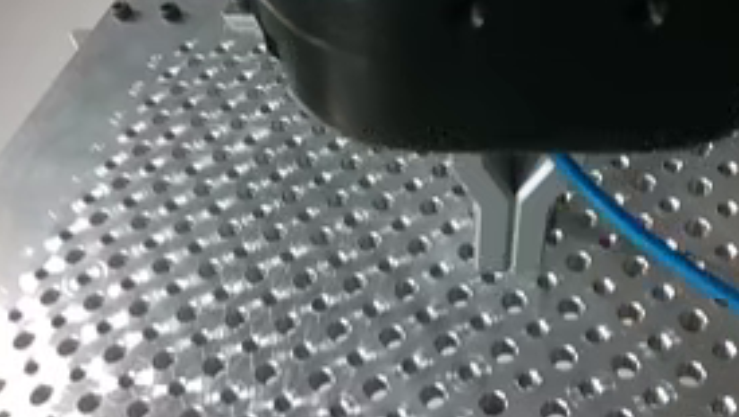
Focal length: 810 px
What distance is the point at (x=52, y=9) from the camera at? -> ~1.863 m
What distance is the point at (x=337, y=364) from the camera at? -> ~0.285 m
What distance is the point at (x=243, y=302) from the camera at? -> ~0.312 m
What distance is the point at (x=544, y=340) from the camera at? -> ~0.272 m
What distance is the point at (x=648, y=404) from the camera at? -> ~0.249 m
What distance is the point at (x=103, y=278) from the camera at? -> ~0.336 m
